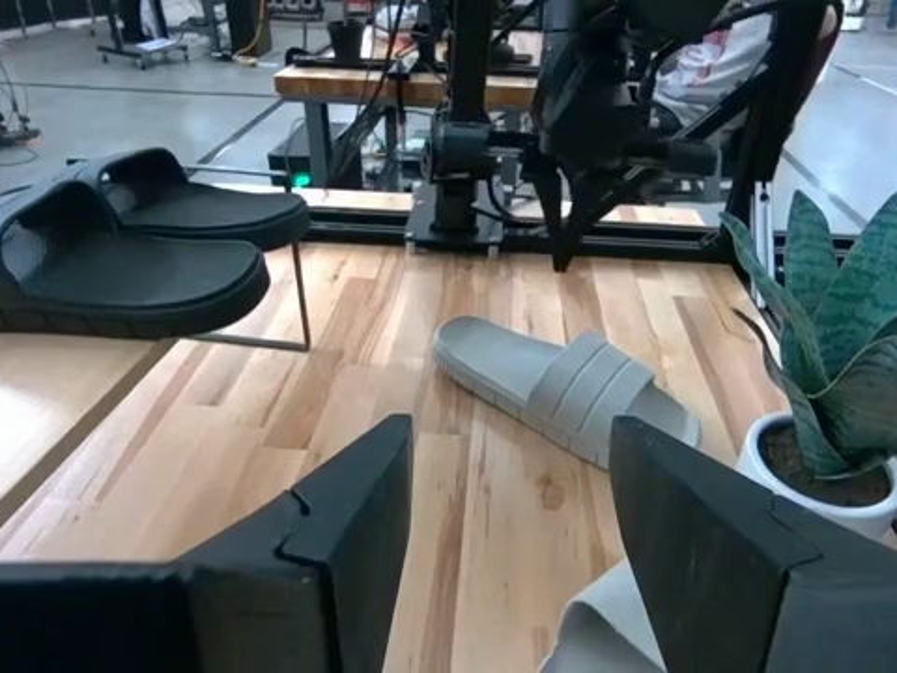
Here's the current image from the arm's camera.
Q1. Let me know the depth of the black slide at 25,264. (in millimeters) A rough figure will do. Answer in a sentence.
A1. It's 370 mm away.

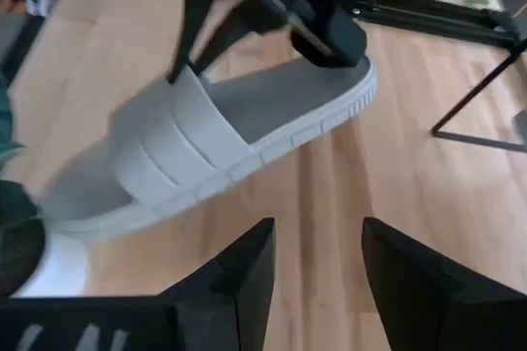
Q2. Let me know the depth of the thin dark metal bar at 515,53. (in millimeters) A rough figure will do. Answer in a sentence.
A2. It's 322 mm away.

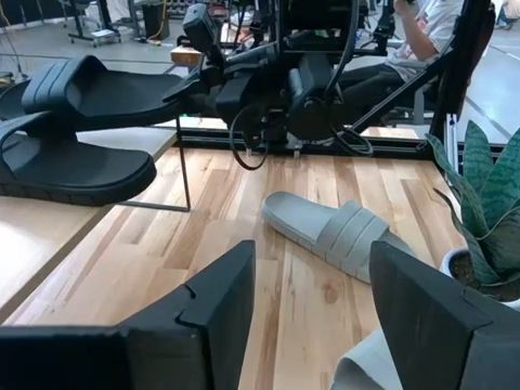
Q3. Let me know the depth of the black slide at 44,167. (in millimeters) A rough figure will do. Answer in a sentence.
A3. It's 373 mm away.

